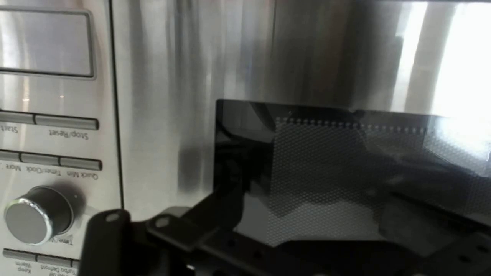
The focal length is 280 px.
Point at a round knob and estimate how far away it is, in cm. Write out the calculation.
Location: (38, 214)
Edge pixels: (27, 193), (50, 238)
Apparent size = √((50 - 27)² + (238 - 193)²) = 51 px
True size ≈ 2.7 cm
Distance from the camera = focal length · true size / apparent size = 280 · 2.7 / 51 = 14.8 cm
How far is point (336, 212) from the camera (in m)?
0.109
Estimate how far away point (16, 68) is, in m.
0.143
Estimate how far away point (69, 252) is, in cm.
16.9
